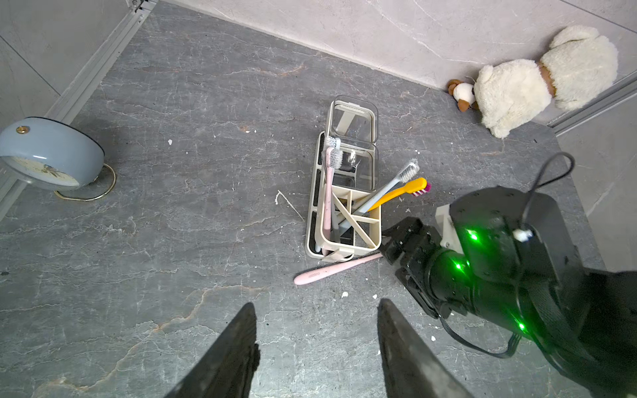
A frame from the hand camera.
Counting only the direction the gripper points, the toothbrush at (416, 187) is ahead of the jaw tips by 157 mm.
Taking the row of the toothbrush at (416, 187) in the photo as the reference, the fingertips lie below it.
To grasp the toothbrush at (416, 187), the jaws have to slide right.
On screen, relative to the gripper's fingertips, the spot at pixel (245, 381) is lower.
